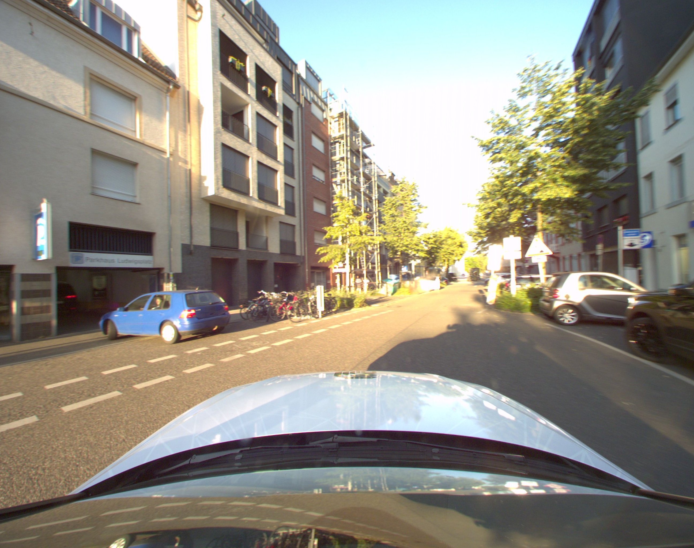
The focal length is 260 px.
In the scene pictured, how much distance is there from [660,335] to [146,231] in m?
15.2

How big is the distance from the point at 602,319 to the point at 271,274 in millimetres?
15741

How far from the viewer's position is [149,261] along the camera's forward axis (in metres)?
11.0

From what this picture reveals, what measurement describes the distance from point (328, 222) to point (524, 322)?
1834cm

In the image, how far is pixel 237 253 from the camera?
14719mm

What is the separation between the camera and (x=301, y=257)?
65.2ft

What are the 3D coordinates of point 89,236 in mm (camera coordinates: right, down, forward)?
(-9455, -1266, 9350)

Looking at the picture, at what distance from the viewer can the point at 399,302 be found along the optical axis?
647 inches

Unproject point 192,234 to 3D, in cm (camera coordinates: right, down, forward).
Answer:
(-767, -180, 1251)

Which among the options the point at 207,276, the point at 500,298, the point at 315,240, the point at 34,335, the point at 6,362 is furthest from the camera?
the point at 315,240

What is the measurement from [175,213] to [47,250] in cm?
480

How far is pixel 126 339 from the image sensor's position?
805 centimetres

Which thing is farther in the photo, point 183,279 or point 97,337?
point 183,279

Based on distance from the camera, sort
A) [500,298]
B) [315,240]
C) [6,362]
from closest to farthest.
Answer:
1. [6,362]
2. [500,298]
3. [315,240]

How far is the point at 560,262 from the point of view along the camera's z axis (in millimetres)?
29947

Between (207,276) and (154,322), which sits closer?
(154,322)

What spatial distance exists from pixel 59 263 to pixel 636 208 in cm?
2586

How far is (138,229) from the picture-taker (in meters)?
10.5

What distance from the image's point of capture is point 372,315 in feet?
34.8

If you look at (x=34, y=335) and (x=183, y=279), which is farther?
(x=183, y=279)

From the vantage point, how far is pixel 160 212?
1128 centimetres

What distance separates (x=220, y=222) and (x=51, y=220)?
671cm

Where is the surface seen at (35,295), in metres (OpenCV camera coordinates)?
(-9.80, 0.69, 8.04)
